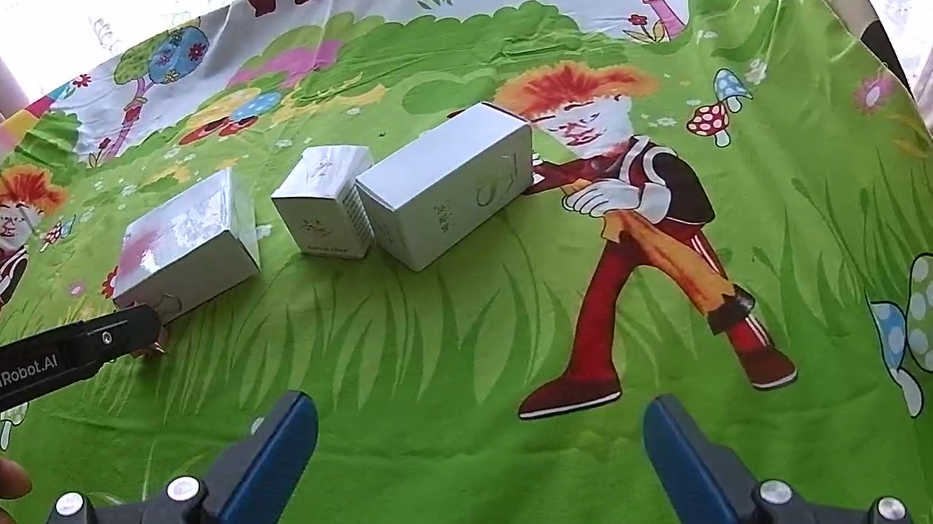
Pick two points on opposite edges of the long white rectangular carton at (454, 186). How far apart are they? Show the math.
Real size ≈ 5.2 cm
Endpoints: (422, 135), (480, 225)
Size in pixels = √((480 - 422)² + (225 - 135)²) = 107 px
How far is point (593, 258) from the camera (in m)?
0.206
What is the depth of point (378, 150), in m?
0.284
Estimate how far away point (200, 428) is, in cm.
17.5
